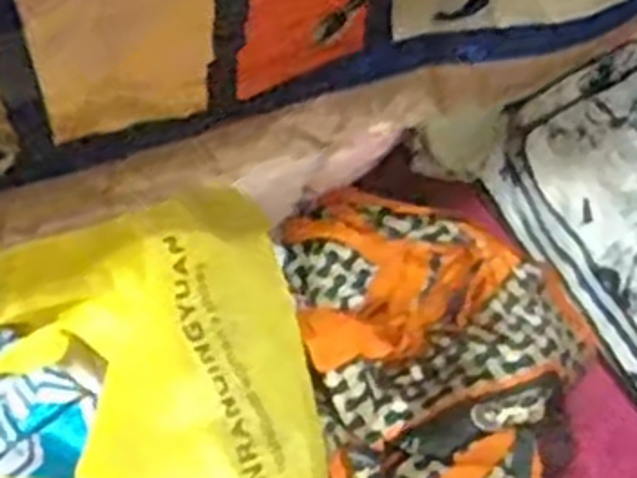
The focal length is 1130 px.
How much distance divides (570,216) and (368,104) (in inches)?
13.94

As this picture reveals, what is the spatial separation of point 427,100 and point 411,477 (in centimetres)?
28.0

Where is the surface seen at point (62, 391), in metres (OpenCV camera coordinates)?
(-0.170, 0.102, 0.759)

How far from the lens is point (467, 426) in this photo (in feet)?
2.684

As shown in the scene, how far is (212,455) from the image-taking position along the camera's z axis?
2.443ft

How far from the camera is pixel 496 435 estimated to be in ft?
2.716

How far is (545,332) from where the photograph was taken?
34.08 inches

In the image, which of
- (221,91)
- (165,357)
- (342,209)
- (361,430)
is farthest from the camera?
(342,209)

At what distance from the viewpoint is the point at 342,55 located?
68.0 cm

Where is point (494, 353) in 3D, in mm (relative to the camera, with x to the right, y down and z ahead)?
(133, 87, 845)

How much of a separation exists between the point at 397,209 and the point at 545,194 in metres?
0.158

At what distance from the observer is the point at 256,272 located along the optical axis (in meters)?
0.829

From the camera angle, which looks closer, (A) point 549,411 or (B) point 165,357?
(B) point 165,357

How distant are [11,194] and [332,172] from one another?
34.0 cm

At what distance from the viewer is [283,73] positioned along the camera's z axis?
0.684m

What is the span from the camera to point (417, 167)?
39.94 inches

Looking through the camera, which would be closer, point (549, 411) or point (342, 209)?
point (549, 411)

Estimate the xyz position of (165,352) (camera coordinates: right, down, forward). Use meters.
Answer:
(-0.101, 0.075, 0.752)

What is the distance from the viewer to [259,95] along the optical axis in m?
0.692

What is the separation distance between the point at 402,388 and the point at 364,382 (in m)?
0.030

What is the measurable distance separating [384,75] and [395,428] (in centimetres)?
27.4

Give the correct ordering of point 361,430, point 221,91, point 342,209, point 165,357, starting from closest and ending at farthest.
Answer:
point 221,91 < point 165,357 < point 361,430 < point 342,209

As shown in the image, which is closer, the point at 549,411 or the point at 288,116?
the point at 288,116
